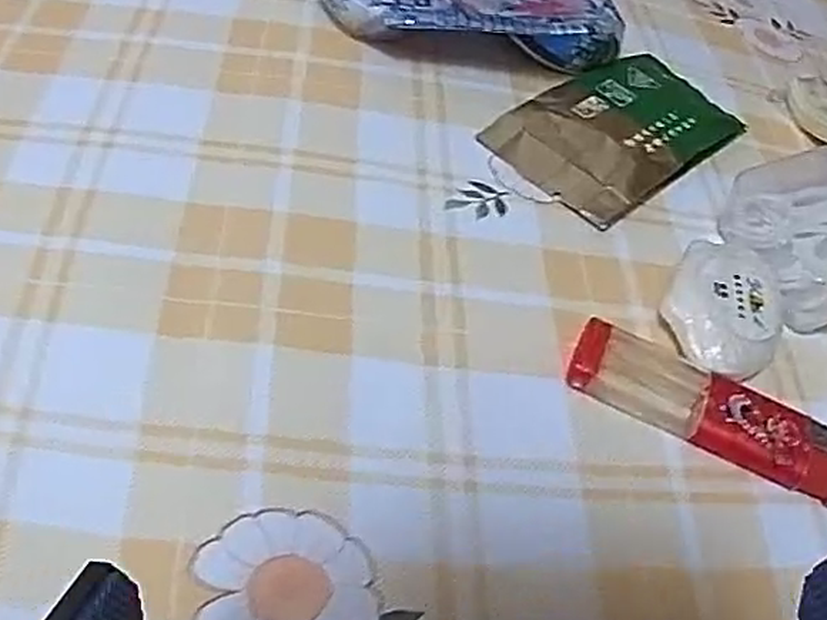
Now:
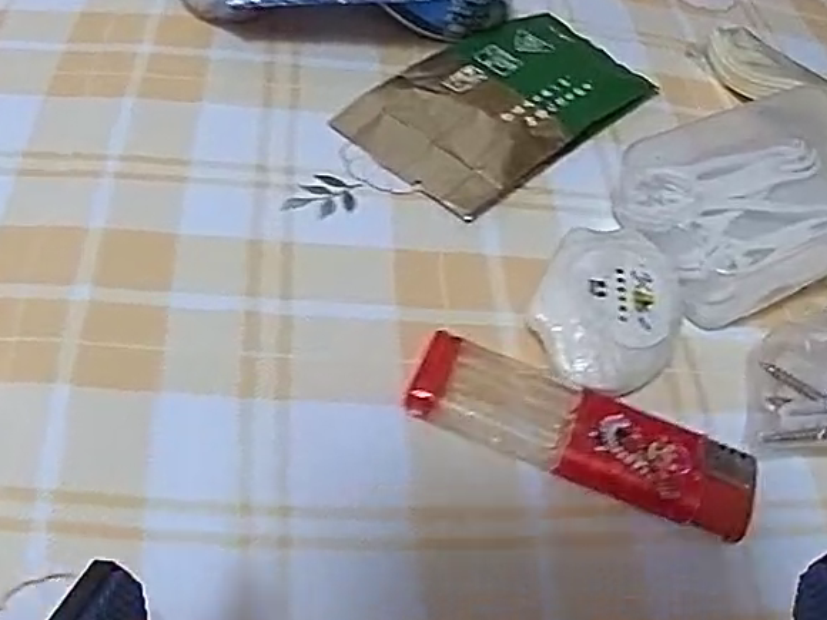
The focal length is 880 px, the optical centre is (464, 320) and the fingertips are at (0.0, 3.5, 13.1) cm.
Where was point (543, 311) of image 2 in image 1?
[677, 306]
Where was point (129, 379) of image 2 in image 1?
[324, 344]
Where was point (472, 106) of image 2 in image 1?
[600, 131]
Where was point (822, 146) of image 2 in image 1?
out of view
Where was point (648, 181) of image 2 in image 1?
[754, 204]
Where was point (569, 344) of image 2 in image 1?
[700, 334]
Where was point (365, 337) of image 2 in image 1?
[526, 320]
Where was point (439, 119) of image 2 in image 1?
[571, 140]
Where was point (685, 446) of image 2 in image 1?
[794, 423]
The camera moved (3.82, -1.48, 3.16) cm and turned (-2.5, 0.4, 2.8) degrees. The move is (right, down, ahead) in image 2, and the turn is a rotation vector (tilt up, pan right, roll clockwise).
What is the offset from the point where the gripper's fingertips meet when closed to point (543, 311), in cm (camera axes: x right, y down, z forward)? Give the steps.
Same point in image 1: (677, 306)
Lens distortion: small
Without the rotation = (677, 306) rotated by (2.5, -0.4, -2.8) degrees = (669, 257)
Parallax in x = 669 - 543 = 126 px
Pixels from centre = 669 - 464 = 205 px
Depth = (focal length · move right - pixels from centre · move ahead) / parallax = (880 · 3.82 - 205 · 3.16) / 126 = (3361.6 - 647.8) / 126 = 2713.8 / 126 = 21.5 cm
Right of the camera = (x - centre x) · depth / focal length = (543 - 464) · 21.5 / 880 = 1.9 cm
Down from the camera = (y - centre y) · depth / focal length = (311 - 320) · 21.5 / 880 = -0.2 cm
From the fingertips = (right, down, depth) - fingertips = (1.9, -0.2, 21.5) - (0.0, 3.5, 13.1) = (1.9, -3.7, 8.4) cm
If I closed now, would that point be between the fingertips? no
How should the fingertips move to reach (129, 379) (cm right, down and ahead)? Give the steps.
Same point in image 1: (324, 344)
Lens distortion: too large to triangulate
Depth by eye ≈ 18.5 cm
Right of the camera ≈ -7.4 cm
Down from the camera ≈ 1.3 cm
From the fingertips = (right, down, depth) - fingertips = (-7.4, 1.3, 18.5) - (0.0, 3.5, 13.1) = (-7.4, -2.2, 5.4) cm
If I closed now, would that point be between the fingertips? no
